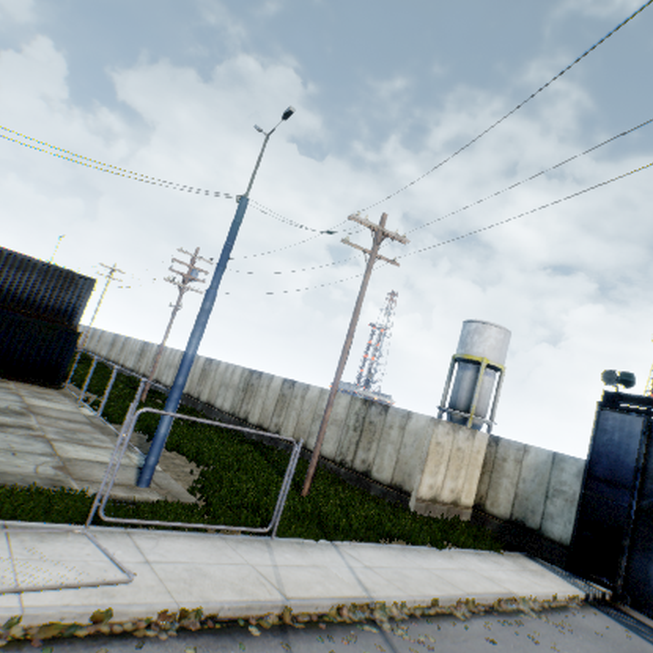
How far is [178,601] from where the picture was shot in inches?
294

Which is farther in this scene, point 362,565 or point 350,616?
point 362,565

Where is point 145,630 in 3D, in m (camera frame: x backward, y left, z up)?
(-6.94, 2.27, -3.92)

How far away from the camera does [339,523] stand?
14064 millimetres

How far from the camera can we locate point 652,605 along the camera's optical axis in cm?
1395

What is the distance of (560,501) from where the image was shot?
1683 cm

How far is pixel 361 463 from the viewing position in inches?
812

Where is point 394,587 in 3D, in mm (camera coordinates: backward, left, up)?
(-10265, -1427, -5288)

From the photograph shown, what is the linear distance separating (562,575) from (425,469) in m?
5.34

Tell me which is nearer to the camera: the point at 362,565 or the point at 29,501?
the point at 29,501

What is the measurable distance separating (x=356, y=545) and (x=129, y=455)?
24.9ft

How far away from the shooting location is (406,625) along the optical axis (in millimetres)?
9088

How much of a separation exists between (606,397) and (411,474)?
7.50 meters

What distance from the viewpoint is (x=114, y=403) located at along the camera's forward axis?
2483 centimetres

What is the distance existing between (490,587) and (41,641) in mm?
9577

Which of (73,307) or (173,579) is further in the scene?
(73,307)

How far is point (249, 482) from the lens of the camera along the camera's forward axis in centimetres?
1553

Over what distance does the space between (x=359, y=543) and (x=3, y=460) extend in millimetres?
8393

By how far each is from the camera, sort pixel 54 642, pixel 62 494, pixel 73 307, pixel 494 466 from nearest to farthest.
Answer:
1. pixel 54 642
2. pixel 62 494
3. pixel 494 466
4. pixel 73 307

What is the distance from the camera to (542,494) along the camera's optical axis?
1744 cm

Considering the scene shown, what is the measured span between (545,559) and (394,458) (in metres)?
6.17

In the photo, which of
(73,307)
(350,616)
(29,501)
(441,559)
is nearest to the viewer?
(350,616)

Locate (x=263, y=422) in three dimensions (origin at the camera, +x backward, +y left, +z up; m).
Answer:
(-27.68, 3.18, -5.16)
